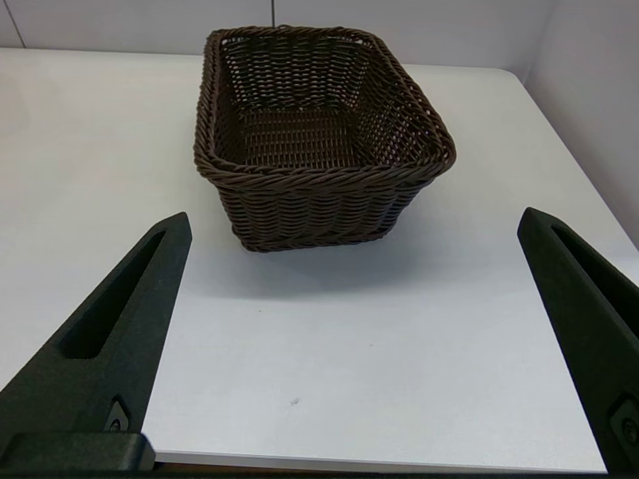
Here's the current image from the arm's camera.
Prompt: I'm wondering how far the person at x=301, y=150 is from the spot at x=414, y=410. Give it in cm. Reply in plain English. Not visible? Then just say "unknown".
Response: unknown

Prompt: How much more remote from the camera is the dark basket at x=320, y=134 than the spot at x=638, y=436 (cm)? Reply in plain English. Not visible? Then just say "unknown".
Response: The distance from the camera to the dark basket at x=320, y=134 exceeds that to the spot at x=638, y=436 by 43.9 cm.

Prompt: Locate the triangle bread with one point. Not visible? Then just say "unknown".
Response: unknown

